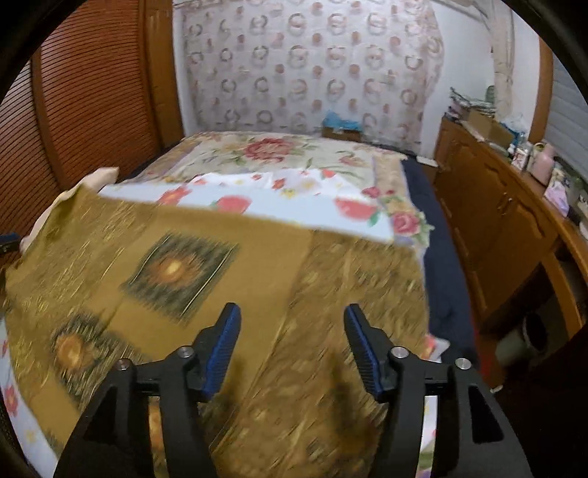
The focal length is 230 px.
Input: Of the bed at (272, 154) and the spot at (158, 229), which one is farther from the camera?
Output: the bed at (272, 154)
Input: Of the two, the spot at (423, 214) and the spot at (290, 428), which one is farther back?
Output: the spot at (423, 214)
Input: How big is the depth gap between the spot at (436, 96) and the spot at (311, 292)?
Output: about 1122 mm
